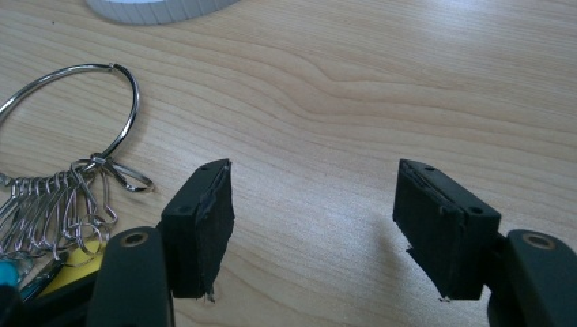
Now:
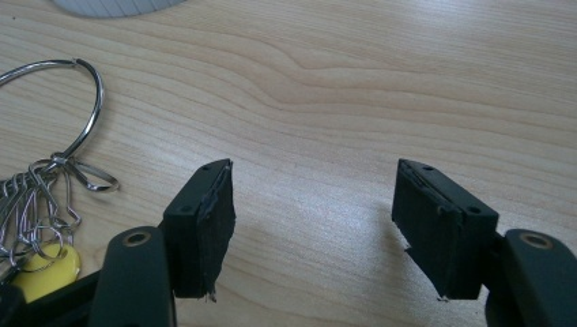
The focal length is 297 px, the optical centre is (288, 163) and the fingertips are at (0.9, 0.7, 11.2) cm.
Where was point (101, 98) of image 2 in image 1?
[137, 102]
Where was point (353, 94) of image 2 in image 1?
[381, 107]
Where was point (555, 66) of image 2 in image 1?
out of view
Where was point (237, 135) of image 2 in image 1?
[268, 143]
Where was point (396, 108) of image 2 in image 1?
[423, 122]
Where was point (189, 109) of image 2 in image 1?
[221, 116]
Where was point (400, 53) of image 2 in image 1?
[427, 69]
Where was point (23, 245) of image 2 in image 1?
[65, 240]
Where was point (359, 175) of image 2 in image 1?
[388, 186]
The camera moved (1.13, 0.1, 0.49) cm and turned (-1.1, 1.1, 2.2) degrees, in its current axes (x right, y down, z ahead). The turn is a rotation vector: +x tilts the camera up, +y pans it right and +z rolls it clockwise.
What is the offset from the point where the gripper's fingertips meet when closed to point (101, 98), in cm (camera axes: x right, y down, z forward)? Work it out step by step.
In image 1: (137, 102)
Lens distortion: small
Without the rotation = (137, 102) rotated by (1.1, -1.1, -2.2) degrees = (127, 101)
Parallax in x = 127 − 101 = 26 px
Pixels from centre = 127 − 288 = -161 px
Depth = (focal length × move right − pixels from centre × move ahead) / parallax = (297 × 1.13 − (-161) × 0.49) / 26 = (335.61 − (-78.89)) / 26 = 414.5 / 26 = 15.9 cm
Right of the camera = (x − centre x) × depth / focal length = (101 − 288) × 15.9 / 297 = -10.0 cm
Down from the camera = (y − centre y) × depth / focal length = (98 − 163) × 15.9 / 297 = -3.5 cm
From the fingertips = (right, down, depth) − fingertips = (-10.0, -3.5, 15.9) − (0.9, 0.7, 11.2) = (-10.9, -4.2, 4.7) cm
Between the fingers? no
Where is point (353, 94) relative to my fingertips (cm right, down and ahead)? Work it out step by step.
In image 1: (381, 107)
Lens distortion: small
Without the rotation = (381, 107) rotated by (1.1, -1.1, -2.2) degrees = (373, 98)
Parallax in x = 373 − 353 = 20 px
Pixels from centre = 373 − 288 = 85 px
Depth = (focal length × move right − pixels from centre × move ahead) / parallax = (297 × 1.13 − 85 × 0.49) / 20 = (335.61 − 41.65) / 20 = 293.96 / 20 = 14.7 cm
Right of the camera = (x − centre x) × depth / focal length = (353 − 288) × 14.7 / 297 = 3.2 cm
Down from the camera = (y − centre y) × depth / focal length = (94 − 163) × 14.7 / 297 = -3.4 cm
From the fingertips = (right, down, depth) − fingertips = (3.2, -3.4, 14.7) − (0.9, 0.7, 11.2) = (2.3, -4.1, 3.5) cm
Between the fingers? no
